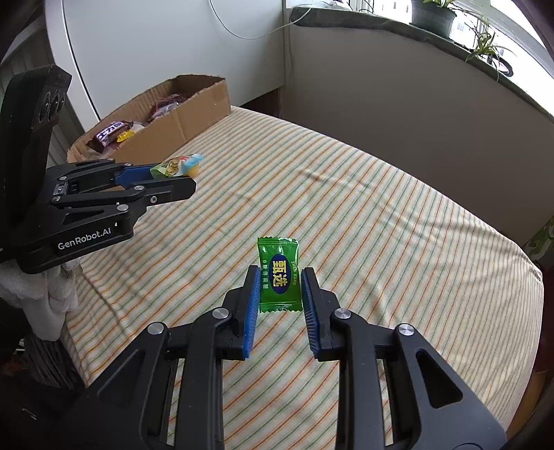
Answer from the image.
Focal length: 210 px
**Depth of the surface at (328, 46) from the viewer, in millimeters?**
Around 481 millimeters.

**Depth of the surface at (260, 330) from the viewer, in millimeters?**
Around 140 millimeters.

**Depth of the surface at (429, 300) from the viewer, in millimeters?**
Around 141 millimeters.

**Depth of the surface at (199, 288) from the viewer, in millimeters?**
Around 159 millimeters.

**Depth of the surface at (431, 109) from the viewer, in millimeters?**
Around 412 millimeters.

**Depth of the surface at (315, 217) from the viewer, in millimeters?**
Around 195 millimeters.

